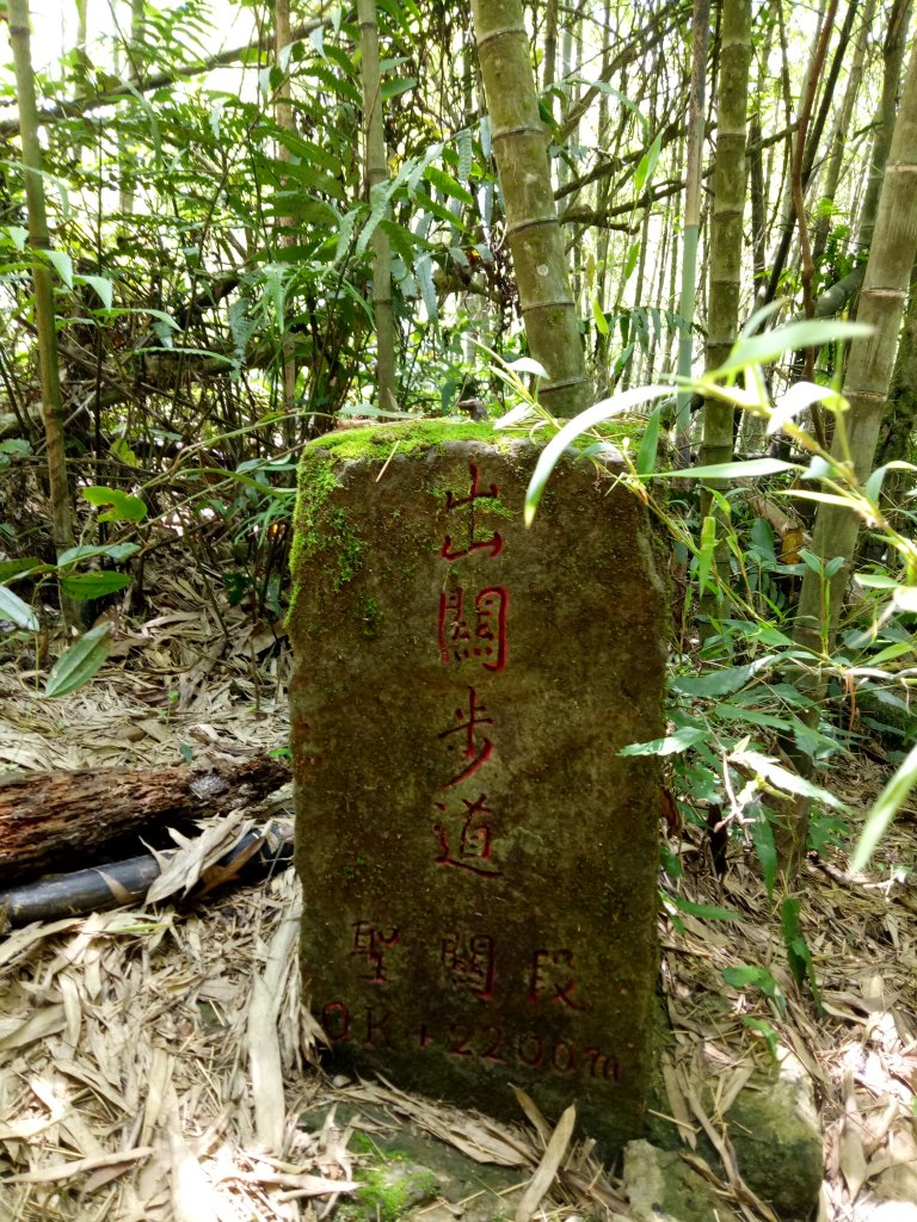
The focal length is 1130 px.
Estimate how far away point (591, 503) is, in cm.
97.5
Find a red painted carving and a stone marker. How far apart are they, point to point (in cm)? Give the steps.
Red painted carving: at (471, 739), depth ≈ 103.1 cm
Stone marker: at (475, 769), depth ≈ 103.7 cm
Difference across the image ≈ 2.9 cm
Depth difference = 103.7 - 103.1 = 0.6 cm
Distance = √(difference across the image² + depth difference²) = √(2.9² + 0.6²) = 3.0 cm
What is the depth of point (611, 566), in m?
0.979
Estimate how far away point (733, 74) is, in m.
1.330
